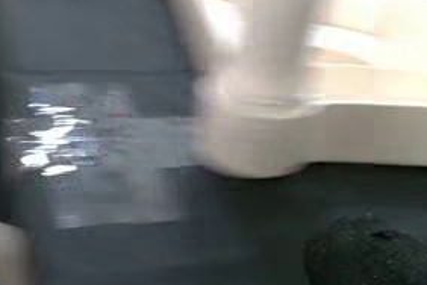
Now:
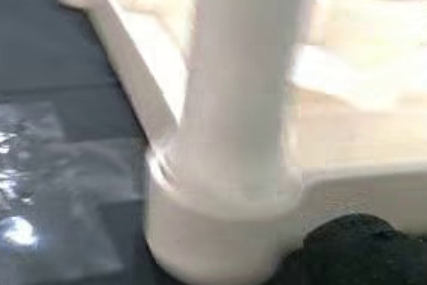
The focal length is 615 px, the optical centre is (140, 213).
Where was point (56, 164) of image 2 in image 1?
[124, 133]
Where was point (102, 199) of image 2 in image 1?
[164, 163]
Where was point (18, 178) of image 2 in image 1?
[92, 142]
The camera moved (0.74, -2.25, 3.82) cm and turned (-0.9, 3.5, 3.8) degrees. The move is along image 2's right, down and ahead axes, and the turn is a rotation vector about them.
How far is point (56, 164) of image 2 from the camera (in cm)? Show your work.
Same point in image 1: (124, 133)
Lens distortion: small
Without the rotation = (124, 133) rotated by (0.9, -3.5, -3.8) degrees = (81, 125)
Parallax in y = 125 - 164 = -39 px
Pixels from centre = 125 - 213 = -88 px
Depth = (focal length * move down - pixels from centre * move ahead) / parallax = (615 * (-2.25) - (-88) * 3.82) / (-39) = (-1383.75 - (-336.16)) / (-39) = -1047.59 / (-39) = 26.9 cm
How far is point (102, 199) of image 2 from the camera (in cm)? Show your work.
Same point in image 1: (164, 163)
Lens distortion: small
Without the rotation = (164, 163) rotated by (0.9, -3.5, -3.8) degrees = (123, 153)
Parallax in y = 153 - 199 = -46 px
Pixels from centre = 153 - 213 = -60 px
Depth = (focal length * move down - pixels from centre * move ahead) / parallax = (615 * (-2.25) - (-60) * 3.82) / (-46) = (-1383.75 - (-229.2)) / (-46) = -1154.55 / (-46) = 25.1 cm
